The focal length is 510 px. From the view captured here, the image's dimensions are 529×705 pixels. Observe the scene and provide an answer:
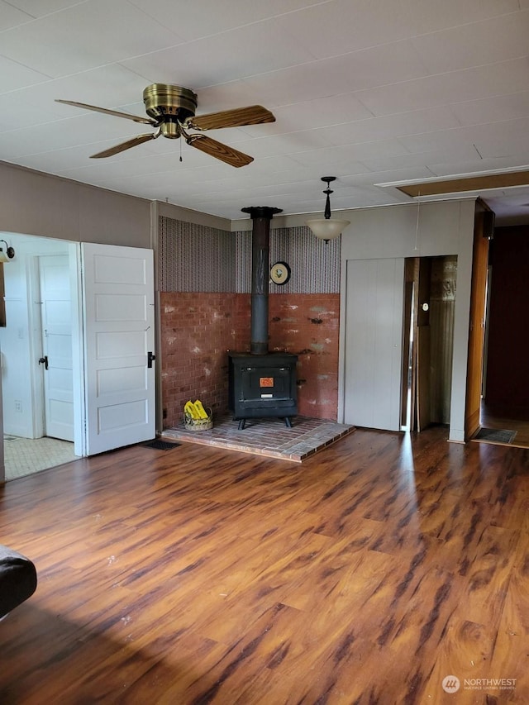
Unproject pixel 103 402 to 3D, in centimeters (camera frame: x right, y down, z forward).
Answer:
(-154, 48, 494)

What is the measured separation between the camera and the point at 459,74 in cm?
238

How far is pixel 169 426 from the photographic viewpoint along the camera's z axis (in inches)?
229

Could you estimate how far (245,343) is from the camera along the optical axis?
22.6 feet

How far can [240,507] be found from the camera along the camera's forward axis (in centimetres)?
371

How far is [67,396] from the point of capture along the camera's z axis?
5.39m

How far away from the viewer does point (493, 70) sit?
92.0 inches

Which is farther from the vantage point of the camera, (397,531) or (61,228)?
(61,228)

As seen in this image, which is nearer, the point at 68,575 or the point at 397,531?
the point at 68,575

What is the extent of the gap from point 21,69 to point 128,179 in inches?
83.6

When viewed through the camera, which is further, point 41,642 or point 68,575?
point 68,575

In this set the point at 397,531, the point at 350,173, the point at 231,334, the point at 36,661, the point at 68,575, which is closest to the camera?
the point at 36,661

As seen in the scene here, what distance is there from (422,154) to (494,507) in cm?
258

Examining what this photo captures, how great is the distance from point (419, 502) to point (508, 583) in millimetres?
1114

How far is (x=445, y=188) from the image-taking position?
15.7 ft

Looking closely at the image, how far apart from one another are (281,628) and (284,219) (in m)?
4.93

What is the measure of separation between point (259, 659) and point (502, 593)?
1.33 metres

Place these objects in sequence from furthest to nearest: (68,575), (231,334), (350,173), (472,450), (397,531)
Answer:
(231,334), (472,450), (350,173), (397,531), (68,575)

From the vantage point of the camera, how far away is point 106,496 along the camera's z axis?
12.8 ft

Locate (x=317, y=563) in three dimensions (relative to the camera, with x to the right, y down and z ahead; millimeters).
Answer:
(303, 1200, 2928)

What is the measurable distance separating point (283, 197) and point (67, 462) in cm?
331

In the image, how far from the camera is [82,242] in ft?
15.4

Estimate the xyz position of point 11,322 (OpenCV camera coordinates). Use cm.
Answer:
(-273, -32, 556)
